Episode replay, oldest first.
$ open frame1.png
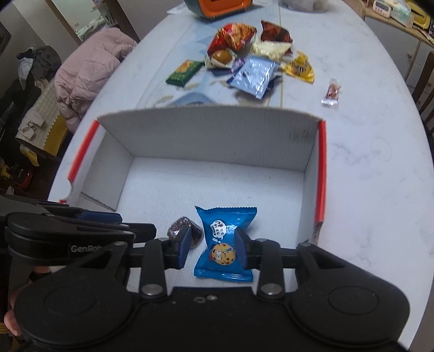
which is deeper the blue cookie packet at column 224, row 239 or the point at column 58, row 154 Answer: point at column 58, row 154
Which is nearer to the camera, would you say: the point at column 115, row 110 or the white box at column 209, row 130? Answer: white box at column 209, row 130
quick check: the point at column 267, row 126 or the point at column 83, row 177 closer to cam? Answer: point at column 267, row 126
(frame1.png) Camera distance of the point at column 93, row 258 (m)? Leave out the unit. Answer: 0.072
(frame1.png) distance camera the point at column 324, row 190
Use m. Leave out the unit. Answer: 0.132
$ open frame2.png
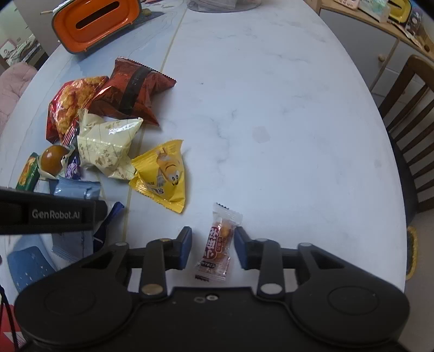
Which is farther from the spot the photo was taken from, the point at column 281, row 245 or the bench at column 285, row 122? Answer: bench at column 285, row 122
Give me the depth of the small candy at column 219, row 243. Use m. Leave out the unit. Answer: 0.159
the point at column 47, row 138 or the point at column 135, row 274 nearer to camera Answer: point at column 135, row 274
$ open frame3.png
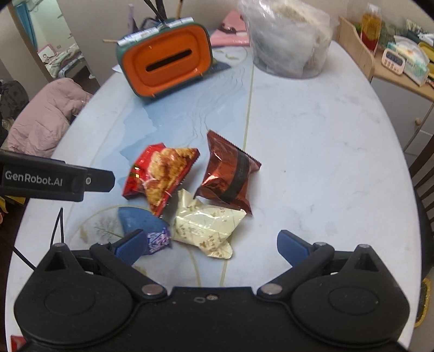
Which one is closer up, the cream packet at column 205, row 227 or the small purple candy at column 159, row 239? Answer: cream packet
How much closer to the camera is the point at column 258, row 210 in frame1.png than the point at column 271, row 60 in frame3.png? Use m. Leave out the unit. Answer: 0.129
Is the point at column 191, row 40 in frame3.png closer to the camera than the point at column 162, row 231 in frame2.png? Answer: No.
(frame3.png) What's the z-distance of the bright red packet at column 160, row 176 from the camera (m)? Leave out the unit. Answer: 0.243
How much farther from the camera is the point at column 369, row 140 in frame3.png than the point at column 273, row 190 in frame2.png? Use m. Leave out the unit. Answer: 0.099
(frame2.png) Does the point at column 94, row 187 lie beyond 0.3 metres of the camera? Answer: No.
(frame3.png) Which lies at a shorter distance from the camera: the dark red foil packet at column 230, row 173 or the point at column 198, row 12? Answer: dark red foil packet at column 230, row 173
